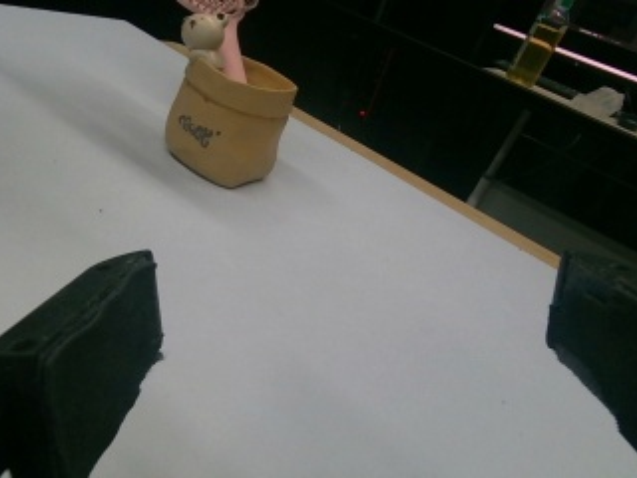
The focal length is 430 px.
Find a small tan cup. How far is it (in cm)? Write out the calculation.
Location: (229, 114)
Endpoints: (173, 102), (279, 137)
Size in pixels = √((279 - 173)² + (137 - 102)²) = 112 px
Real size ≈ 7.8 cm
Distance = focal length × real size / size in pixels = 430 × 7.8 / 112 = 29.9 cm
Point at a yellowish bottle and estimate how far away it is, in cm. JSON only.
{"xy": [548, 28], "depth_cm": 110.2}
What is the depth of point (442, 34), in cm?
150.9
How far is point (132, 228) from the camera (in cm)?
24.3
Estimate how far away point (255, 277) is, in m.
0.243
